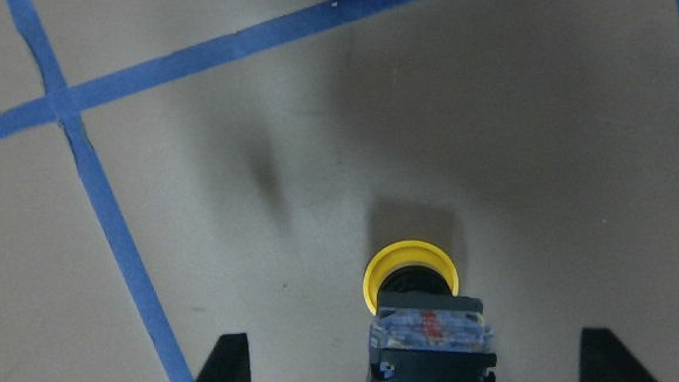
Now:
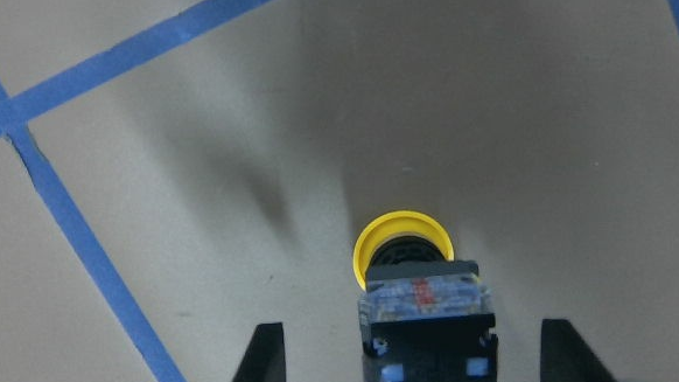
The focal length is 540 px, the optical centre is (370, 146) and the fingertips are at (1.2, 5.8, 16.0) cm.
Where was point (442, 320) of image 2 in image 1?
[447, 354]
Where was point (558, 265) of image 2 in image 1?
[555, 309]
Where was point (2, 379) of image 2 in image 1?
[20, 348]
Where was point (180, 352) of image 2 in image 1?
[189, 344]
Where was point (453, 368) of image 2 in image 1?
out of view
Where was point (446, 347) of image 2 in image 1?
[447, 379]
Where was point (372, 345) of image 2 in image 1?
[379, 367]
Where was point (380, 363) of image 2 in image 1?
out of view
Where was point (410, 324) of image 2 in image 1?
[416, 353]
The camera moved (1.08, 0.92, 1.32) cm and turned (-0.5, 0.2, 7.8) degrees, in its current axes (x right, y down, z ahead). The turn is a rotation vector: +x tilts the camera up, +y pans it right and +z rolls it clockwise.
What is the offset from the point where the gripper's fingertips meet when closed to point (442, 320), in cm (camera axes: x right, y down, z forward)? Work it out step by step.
In image 1: (447, 354)
Lens distortion: small
With the camera's turn undone = (447, 354) rotated by (0.5, -0.2, -7.8) degrees = (472, 336)
Disparity in x = 472 − 442 = 30 px
Pixels from centre = 472 − 370 = 102 px
Depth = (focal length × move right − pixels from centre × move ahead) ÷ disparity = (540 × 1.08 − 102 × 1.32) ÷ 30 = (583.2 − 134.64) ÷ 30 = 448.56 ÷ 30 = 15.0 cm
Right of the camera = (x − centre x) × depth ÷ focal length = (442 − 370) × 15.0 ÷ 540 = 2.0 cm
Down from the camera = (y − centre y) × depth ÷ focal length = (320 − 146) × 15.0 ÷ 540 = 4.8 cm
From the fingertips = (right, down, depth) − fingertips = (2.0, 4.8, 15.0) − (1.2, 5.8, 16.0) = (0.8, -1.0, -1.0) cm
Would the fingertips close on that exact spot? maybe
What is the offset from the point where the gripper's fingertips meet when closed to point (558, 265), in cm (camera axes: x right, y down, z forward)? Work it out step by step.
In image 1: (555, 309)
Lens distortion: small
With the camera's turn undone = (555, 309) rotated by (0.5, -0.2, -7.8) degrees = (572, 277)
Disparity in x = 572 − 558 = 14 px
Pixels from centre = 572 − 370 = 202 px
Depth = (focal length × move right − pixels from centre × move ahead) ÷ disparity = (540 × 1.08 − 202 × 1.32) ÷ 14 = (583.2 − 266.64) ÷ 14 = 316.56 ÷ 14 = 22.6 cm
Right of the camera = (x − centre x) × depth ÷ focal length = (558 − 370) × 22.6 ÷ 540 = 7.9 cm
Down from the camera = (y − centre y) × depth ÷ focal length = (265 − 146) × 22.6 ÷ 540 = 5.0 cm
From the fingertips = (right, down, depth) − fingertips = (7.9, 5.0, 22.6) − (1.2, 5.8, 16.0) = (6.7, -0.8, 6.6) cm
Would the fingertips close on that exact spot? no
